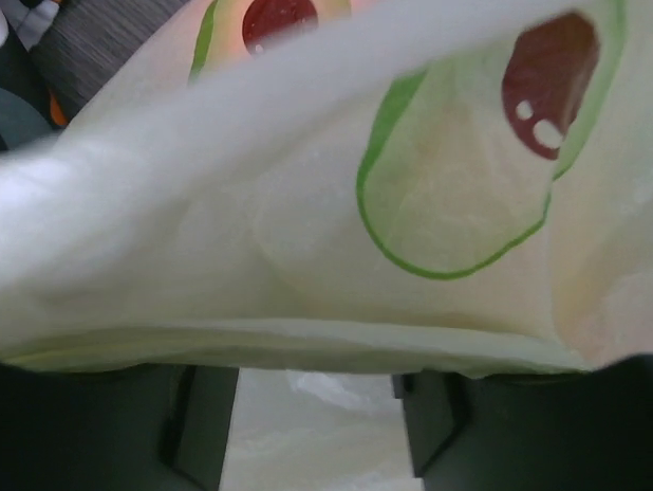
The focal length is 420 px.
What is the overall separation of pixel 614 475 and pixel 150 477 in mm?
70

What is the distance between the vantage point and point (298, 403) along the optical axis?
0.215 m

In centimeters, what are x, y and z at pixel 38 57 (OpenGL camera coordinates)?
(-14.5, 9.4, -20.5)

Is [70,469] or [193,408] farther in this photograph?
[193,408]

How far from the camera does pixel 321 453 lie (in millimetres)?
213

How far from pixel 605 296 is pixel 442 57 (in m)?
0.125

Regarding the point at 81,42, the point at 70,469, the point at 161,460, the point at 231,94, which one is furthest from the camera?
the point at 81,42

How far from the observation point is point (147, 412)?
0.065 meters

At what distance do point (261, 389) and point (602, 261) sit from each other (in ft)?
0.567

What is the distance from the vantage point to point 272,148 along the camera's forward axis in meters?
0.149

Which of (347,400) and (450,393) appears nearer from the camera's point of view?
(450,393)

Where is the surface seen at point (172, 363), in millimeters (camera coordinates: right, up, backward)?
(-29, -23, -79)

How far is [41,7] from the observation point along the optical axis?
18.8cm

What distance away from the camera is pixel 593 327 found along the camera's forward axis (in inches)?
7.09

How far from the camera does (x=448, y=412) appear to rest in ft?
0.257

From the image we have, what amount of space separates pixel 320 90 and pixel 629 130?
131 mm

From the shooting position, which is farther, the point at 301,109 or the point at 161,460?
the point at 301,109

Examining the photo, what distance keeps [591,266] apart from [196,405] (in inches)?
6.75

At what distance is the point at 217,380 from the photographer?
0.104 meters

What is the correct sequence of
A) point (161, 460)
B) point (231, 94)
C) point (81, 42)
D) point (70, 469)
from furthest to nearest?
point (81, 42) → point (231, 94) → point (161, 460) → point (70, 469)

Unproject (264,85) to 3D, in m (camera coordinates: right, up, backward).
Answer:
(-0.022, 0.058, -0.149)

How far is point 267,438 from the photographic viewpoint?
0.216m
